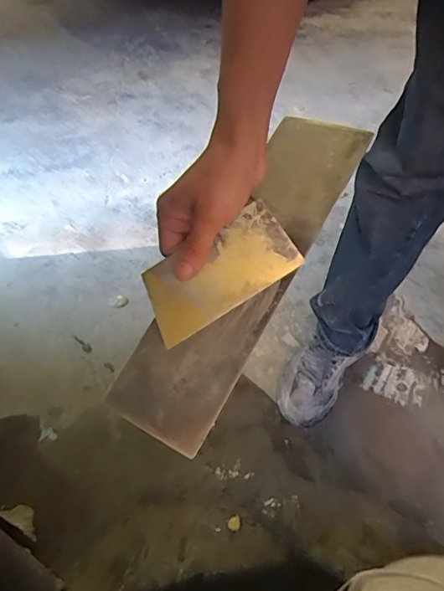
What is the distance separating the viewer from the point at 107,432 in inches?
34.13

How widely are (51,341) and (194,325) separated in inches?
28.39

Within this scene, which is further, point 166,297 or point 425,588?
point 425,588

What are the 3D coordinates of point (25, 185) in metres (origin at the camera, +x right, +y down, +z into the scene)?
(-0.636, -0.357, 1.503)

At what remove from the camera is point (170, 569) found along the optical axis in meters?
0.696

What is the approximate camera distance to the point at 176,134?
164.0 centimetres

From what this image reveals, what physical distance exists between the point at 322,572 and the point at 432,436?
0.286 meters

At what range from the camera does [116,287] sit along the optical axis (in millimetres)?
1143

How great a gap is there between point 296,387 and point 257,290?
485 millimetres

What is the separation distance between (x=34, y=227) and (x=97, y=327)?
18.94 inches

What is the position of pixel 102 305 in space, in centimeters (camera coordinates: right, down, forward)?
(-28.2, 2.3, 109.7)

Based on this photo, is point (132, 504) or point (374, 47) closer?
point (132, 504)

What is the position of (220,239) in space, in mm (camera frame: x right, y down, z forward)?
(-1, -50, 414)

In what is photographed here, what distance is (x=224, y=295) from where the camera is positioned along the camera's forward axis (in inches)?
15.90

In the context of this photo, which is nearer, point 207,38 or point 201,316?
point 201,316

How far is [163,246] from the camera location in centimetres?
42.2

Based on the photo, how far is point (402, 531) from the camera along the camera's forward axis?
2.301 ft

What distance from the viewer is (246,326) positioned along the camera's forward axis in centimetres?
38.9

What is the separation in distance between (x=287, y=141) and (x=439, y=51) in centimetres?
19.9

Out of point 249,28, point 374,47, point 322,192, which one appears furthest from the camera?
point 374,47

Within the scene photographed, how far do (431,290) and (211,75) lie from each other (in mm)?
1355

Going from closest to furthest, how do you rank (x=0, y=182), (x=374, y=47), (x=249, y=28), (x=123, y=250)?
(x=249, y=28)
(x=123, y=250)
(x=0, y=182)
(x=374, y=47)

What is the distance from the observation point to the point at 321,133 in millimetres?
462
